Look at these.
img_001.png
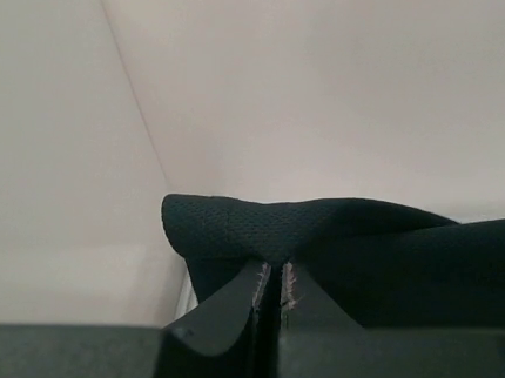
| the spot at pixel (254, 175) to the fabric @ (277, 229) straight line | 0.68 meters |
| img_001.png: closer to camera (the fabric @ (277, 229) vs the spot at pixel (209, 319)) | The spot at pixel (209, 319) |
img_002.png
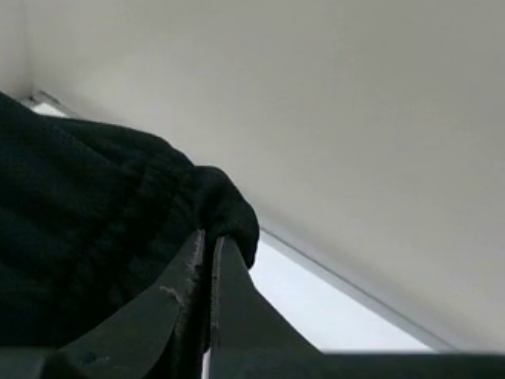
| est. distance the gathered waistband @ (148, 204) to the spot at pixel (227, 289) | 0.07 meters |
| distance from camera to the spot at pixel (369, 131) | 0.68 meters |
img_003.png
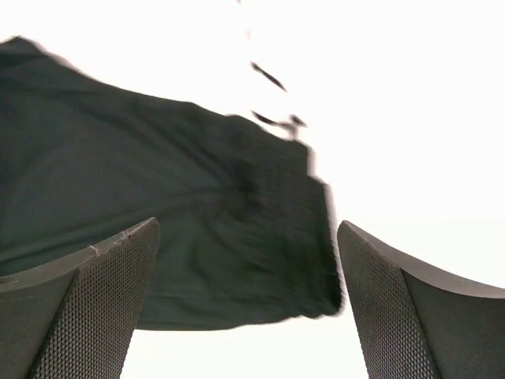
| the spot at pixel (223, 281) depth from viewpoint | 0.30 meters |
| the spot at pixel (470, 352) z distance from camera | 0.06 meters |
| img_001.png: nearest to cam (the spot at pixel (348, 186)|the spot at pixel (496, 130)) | The spot at pixel (496, 130) |
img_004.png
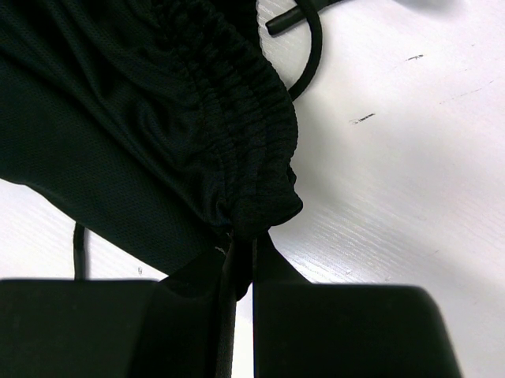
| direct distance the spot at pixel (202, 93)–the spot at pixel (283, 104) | 0.04 meters |
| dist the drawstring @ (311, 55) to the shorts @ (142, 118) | 0.09 meters |
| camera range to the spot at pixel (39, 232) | 0.19 meters |
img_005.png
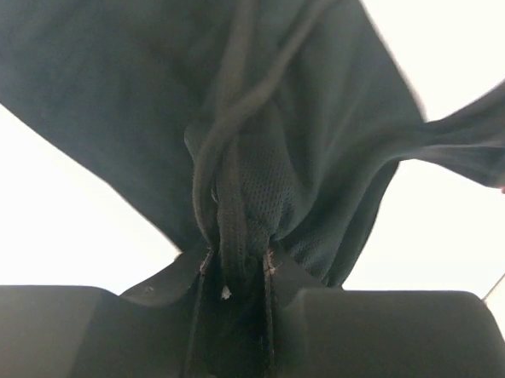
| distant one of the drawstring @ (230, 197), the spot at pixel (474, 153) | The spot at pixel (474, 153) |
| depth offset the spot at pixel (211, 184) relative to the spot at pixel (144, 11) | -0.05 meters |
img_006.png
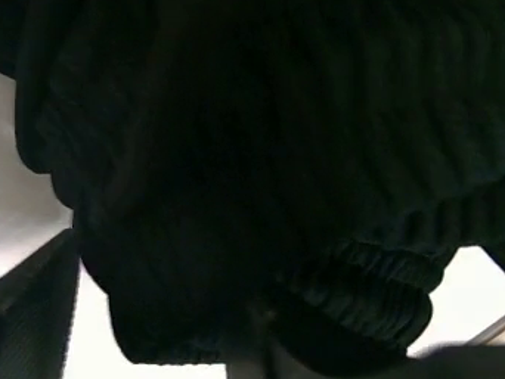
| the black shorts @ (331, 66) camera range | 0.09 meters |
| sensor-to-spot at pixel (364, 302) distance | 0.14 meters |
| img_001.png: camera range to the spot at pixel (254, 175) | 0.81 meters |
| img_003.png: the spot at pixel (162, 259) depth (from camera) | 0.30 meters |
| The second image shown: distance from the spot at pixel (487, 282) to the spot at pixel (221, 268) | 0.65 meters |
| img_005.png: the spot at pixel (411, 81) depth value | 0.30 meters |
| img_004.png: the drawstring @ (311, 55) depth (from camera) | 0.15 meters |
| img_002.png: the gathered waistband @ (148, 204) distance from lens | 0.17 meters |
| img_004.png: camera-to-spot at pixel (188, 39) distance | 0.15 meters |
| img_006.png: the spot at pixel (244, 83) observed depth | 0.10 meters |
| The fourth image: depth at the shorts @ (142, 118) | 0.16 meters |
